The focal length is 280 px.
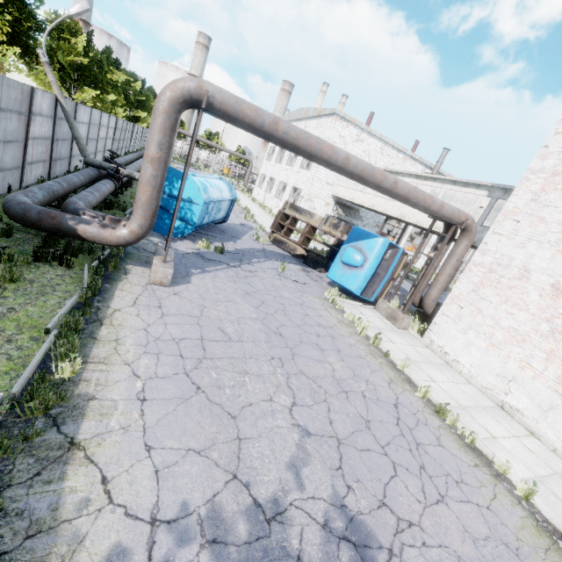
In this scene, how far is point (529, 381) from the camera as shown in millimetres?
8586

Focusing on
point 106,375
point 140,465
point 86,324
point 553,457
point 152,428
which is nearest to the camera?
point 140,465

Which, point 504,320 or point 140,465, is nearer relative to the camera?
point 140,465

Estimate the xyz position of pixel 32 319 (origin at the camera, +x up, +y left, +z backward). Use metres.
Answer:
(-0.71, 4.61, -5.23)

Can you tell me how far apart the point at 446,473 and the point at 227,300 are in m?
6.69

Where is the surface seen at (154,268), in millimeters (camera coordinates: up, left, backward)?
(354, 3524, -7805)

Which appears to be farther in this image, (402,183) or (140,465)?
(402,183)

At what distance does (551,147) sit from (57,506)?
48.0 feet

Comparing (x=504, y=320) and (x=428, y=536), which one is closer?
(x=428, y=536)

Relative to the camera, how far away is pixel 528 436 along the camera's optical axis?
26.0ft

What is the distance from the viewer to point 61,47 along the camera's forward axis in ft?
68.9

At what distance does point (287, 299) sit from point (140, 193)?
6012 mm

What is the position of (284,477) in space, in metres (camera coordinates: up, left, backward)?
(-2.94, -0.05, -4.21)

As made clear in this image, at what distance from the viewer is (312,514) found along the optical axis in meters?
3.87

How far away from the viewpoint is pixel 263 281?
455 inches

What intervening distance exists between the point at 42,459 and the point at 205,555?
2.19 m

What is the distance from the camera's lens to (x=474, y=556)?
4.17m

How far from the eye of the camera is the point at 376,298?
13703 mm

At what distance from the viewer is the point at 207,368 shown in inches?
226

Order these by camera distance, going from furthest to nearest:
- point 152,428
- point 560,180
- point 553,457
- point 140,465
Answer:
point 560,180, point 553,457, point 152,428, point 140,465

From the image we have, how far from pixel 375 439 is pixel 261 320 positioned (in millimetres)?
4209

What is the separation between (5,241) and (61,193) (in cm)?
256

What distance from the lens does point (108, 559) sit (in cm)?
277
